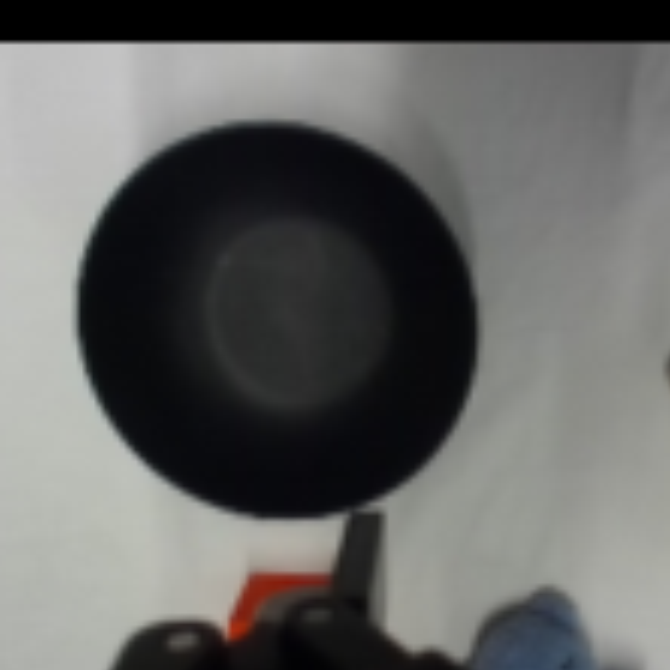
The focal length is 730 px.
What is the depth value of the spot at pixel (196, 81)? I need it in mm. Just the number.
379
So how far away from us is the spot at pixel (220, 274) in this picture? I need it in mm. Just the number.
386
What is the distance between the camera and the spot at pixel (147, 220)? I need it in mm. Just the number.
334
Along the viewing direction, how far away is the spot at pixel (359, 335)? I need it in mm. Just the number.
381
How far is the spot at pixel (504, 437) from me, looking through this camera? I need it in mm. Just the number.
384
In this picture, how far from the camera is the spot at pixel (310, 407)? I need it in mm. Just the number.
390
